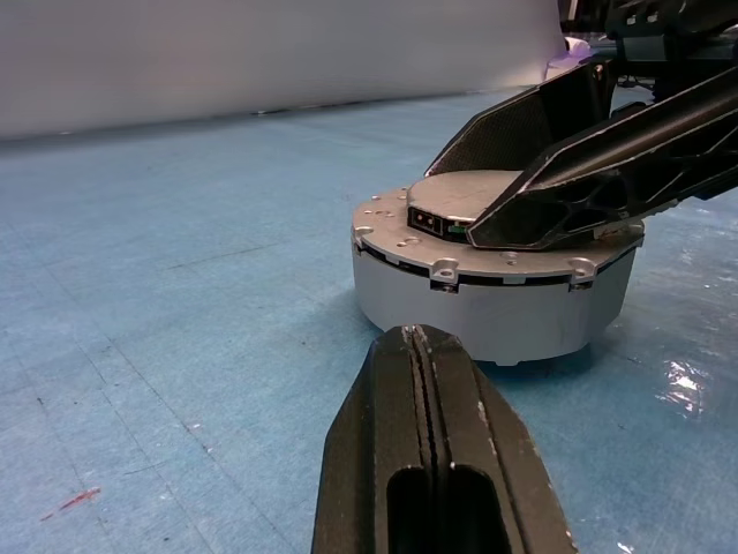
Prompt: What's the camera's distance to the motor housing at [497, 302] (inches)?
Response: approximately 4.7 inches

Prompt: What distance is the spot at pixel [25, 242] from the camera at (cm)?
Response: approximately 24.3 centimeters

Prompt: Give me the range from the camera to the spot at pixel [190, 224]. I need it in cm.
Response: approximately 26.3 centimeters

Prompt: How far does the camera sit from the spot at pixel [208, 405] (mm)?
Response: approximately 131 millimeters

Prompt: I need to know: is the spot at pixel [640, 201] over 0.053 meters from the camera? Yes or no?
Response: yes

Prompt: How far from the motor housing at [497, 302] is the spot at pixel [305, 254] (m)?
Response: approximately 0.126 meters

